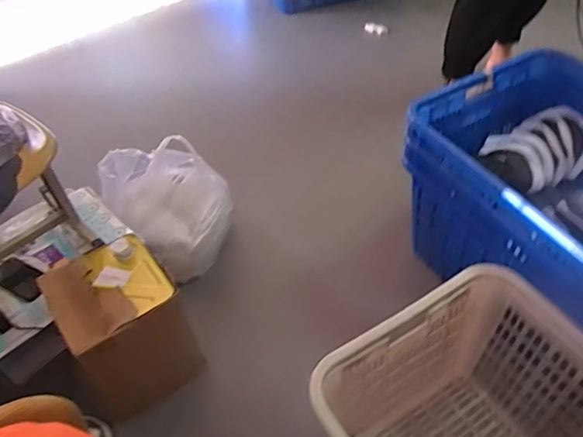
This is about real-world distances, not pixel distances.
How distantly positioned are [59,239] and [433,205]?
1.075 metres

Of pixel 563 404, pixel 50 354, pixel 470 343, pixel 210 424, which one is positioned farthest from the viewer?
pixel 210 424

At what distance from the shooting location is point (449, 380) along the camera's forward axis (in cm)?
132.9

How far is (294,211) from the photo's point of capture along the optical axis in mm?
2018

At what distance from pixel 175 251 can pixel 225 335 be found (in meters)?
0.525

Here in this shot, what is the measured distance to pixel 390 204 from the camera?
1.923 m

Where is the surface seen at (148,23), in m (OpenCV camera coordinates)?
(-0.743, -1.012, 2.689)

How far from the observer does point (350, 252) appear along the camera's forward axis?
1.960 meters

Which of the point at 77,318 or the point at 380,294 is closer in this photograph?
the point at 77,318

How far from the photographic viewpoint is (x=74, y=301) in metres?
1.220

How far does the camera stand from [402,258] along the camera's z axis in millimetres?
1971

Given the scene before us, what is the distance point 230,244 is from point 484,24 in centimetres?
120.8

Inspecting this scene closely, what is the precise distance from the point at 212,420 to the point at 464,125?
4.502 ft

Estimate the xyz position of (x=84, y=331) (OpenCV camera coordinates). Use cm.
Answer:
(-47.2, 25.7, 117.9)

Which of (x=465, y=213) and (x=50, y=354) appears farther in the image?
(x=50, y=354)

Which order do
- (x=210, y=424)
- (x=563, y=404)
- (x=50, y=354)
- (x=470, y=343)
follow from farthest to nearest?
(x=210, y=424) → (x=50, y=354) → (x=470, y=343) → (x=563, y=404)

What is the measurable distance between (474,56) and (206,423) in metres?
1.684

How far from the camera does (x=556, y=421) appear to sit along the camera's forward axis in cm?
114.8

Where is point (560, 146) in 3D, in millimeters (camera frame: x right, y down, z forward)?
(726, -196, 1400)

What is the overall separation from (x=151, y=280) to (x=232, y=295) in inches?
28.71

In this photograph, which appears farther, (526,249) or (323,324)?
(323,324)

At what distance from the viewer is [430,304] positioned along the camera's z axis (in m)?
1.075

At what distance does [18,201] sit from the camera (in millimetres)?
1599
